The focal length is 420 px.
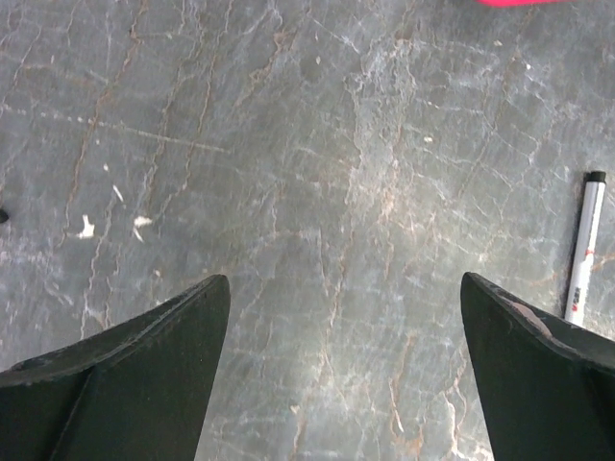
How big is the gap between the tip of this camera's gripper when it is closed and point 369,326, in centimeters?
9.4

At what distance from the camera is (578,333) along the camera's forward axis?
86 millimetres

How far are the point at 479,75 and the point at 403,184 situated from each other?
3.14 inches

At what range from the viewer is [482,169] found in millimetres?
237

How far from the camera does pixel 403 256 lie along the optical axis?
0.766ft

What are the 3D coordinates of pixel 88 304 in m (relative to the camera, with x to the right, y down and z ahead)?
(-0.106, 0.036, 0.212)

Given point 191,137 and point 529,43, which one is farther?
point 529,43

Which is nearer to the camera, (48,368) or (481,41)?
(48,368)

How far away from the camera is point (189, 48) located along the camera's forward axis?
8.33 inches

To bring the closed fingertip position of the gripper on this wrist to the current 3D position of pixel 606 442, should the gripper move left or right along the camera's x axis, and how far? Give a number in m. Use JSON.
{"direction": "right", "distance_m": 0.033}

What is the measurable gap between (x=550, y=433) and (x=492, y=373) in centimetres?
3.3

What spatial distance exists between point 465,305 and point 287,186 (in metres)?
0.117

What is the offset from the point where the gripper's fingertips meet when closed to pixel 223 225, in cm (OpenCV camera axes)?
(-5.6, -2.2, 7.0)

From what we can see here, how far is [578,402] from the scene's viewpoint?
0.217 ft

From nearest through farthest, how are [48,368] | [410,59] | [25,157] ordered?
[48,368]
[25,157]
[410,59]

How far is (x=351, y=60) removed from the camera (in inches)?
8.77

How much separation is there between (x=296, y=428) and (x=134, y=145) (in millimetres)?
171

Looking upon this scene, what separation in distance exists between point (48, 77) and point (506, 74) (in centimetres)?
24.1

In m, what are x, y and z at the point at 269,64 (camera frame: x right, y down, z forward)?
(-0.019, -0.086, 0.217)

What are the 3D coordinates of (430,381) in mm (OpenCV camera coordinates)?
(74, 90, 241)

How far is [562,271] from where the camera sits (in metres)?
0.249

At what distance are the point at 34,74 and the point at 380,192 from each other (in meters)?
0.176

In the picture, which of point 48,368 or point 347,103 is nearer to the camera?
point 48,368

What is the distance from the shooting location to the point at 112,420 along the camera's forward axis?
8.0cm

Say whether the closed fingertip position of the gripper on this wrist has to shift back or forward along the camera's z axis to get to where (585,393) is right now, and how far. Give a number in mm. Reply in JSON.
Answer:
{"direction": "back", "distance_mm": 84}

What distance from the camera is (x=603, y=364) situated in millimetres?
65

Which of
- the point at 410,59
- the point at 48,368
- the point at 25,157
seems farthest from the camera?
the point at 410,59
